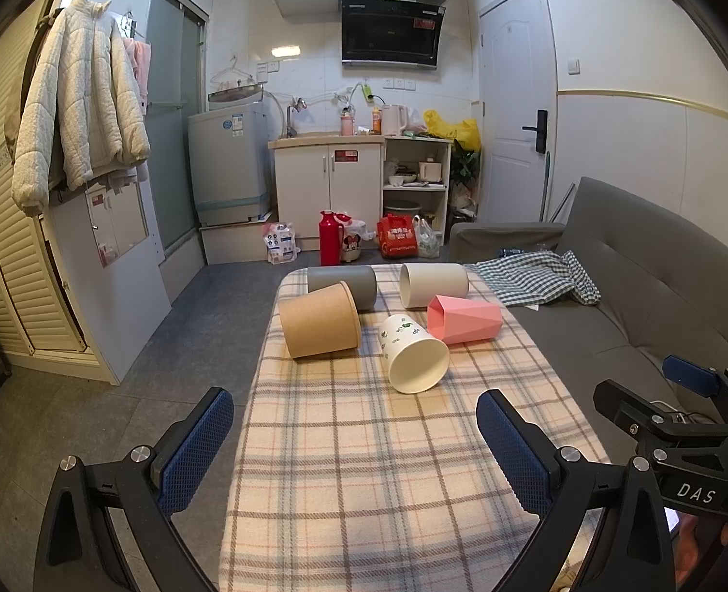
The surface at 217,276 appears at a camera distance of 1784 mm.
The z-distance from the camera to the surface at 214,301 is 1513 mm.
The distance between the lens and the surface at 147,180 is 1169 mm.
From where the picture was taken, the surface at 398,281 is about 569 mm away.
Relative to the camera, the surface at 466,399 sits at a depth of 319 mm.
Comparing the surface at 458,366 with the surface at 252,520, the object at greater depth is the surface at 458,366.
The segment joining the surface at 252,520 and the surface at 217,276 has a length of 1842 mm.
